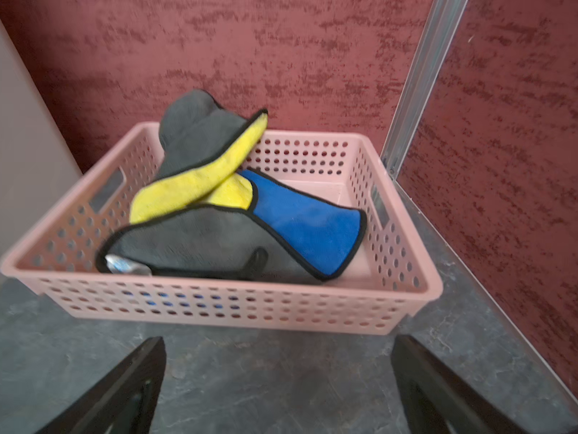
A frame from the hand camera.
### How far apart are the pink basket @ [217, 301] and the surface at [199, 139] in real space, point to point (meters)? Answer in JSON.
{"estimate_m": 0.211}

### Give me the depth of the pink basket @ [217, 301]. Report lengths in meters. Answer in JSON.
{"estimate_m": 0.195}

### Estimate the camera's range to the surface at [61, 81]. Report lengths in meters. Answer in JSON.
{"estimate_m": 0.337}

